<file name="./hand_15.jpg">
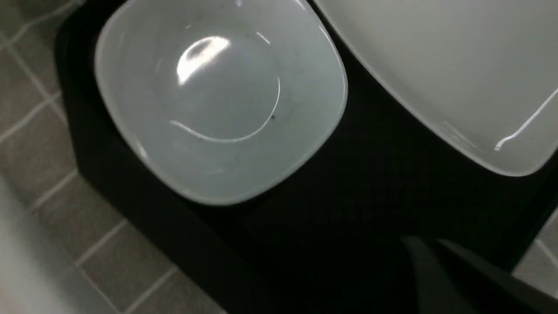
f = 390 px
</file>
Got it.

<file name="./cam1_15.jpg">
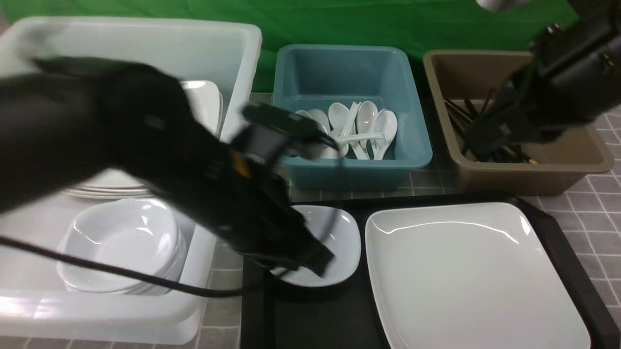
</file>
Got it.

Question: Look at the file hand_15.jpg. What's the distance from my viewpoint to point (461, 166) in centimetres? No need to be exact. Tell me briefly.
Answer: Maybe 27 cm.

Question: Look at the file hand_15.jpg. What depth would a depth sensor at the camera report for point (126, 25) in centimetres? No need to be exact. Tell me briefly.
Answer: Depth: 22 cm.

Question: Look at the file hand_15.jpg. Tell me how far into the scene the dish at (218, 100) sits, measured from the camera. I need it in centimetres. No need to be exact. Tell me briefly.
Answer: Somewhere near 24 cm.

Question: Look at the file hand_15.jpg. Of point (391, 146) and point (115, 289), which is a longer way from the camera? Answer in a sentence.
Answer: Point (391, 146) sits farther back.

